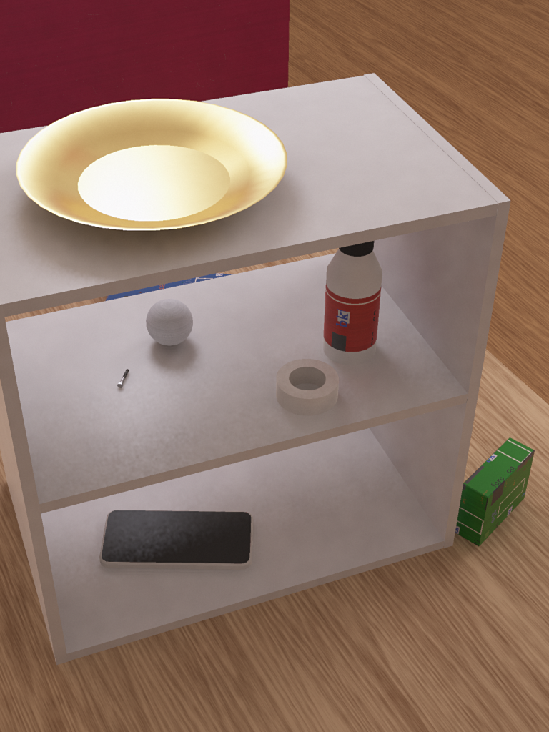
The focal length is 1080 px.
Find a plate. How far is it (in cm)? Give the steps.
Pixel: (151, 164)
Opposite edges: (16, 164), (287, 164)
Span in pixels = 287 − 16 = 271 px
Physical span ≈ 20.4 cm
Depth = focal length × physical span / span in pixels = 1080 × 20.4 / 271 = 81.3 cm
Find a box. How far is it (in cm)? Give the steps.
Pixel: (494, 491)
Opposite edges: (455, 531), (532, 449)
Span in pixels = √((532 − 455)² + (531 − 449)²) = 112 px
Physical span ≈ 11.2 cm
Depth = focal length × physical span / span in pixels = 1080 × 11.2 / 112 = 108.0 cm
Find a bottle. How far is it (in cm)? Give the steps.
Pixel: (352, 304)
Opposite edges: (325, 301), (379, 304)
Span in pixels = √((379 − 325)² + (304 − 301)²) = 54 px
Physical span ≈ 4.7 cm
Depth = focal length × physical span / span in pixels = 1080 × 4.7 / 54 = 94.0 cm
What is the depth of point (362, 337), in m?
0.958
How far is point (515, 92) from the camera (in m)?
3.380
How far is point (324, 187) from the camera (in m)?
0.842
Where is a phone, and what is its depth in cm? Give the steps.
Pixel: (177, 540)
Opposite edges: (102, 538), (252, 540)
Span in pixels = √((252 − 102)² + (540 − 538)²) = 150 px
Physical span ≈ 14.6 cm
Depth = focal length × physical span / span in pixels = 1080 × 14.6 / 150 = 105.1 cm
